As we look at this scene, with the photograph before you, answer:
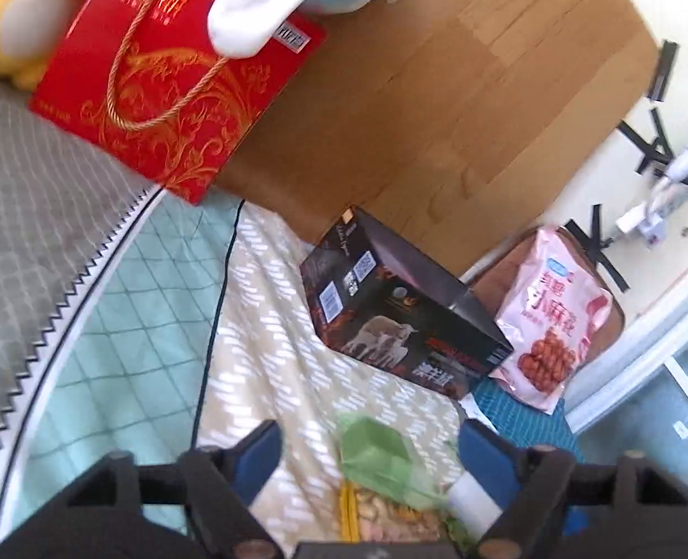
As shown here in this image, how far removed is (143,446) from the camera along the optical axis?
0.164 meters

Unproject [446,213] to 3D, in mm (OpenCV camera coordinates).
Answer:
(132, -88, 526)

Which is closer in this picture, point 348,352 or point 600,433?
point 348,352

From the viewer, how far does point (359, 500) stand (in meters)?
0.214

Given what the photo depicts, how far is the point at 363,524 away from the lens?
7.92 inches

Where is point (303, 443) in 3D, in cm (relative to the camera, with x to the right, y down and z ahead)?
(-2.6, 9.9, 23.7)

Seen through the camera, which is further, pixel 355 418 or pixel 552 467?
pixel 355 418

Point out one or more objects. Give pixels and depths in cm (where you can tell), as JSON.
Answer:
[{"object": "patterned bedsheet", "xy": [267, 338], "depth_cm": 29.1}, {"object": "red gift box", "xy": [172, 71], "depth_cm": 29.9}, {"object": "yellow plush toy", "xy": [6, 16]}, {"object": "wooden headboard", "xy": [450, 88], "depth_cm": 42.8}, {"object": "black snack box", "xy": [399, 311], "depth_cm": 33.4}]

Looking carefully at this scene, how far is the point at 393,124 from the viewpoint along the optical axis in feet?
1.485

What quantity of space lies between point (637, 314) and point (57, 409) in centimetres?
90.5

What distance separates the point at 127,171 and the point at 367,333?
0.252 meters

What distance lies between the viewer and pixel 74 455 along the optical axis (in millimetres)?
134

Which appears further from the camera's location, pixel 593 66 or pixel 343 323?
pixel 593 66

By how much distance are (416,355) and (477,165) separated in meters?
0.259

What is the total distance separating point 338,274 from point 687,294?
73.1cm

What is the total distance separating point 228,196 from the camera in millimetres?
420

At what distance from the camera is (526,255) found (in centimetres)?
55.5

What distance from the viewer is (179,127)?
1.079ft
